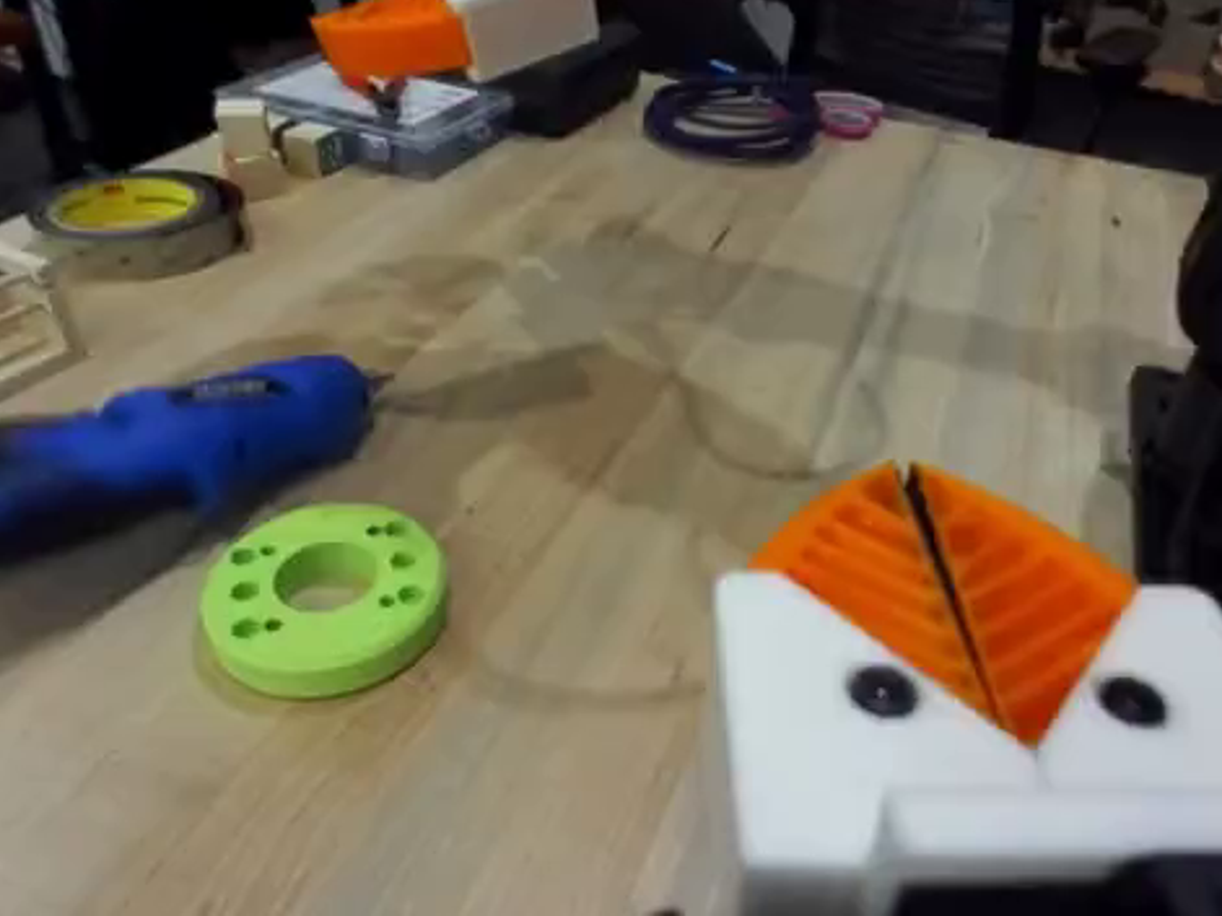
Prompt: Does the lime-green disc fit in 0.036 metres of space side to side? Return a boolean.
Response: false

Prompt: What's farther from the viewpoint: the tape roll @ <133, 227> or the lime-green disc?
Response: the tape roll

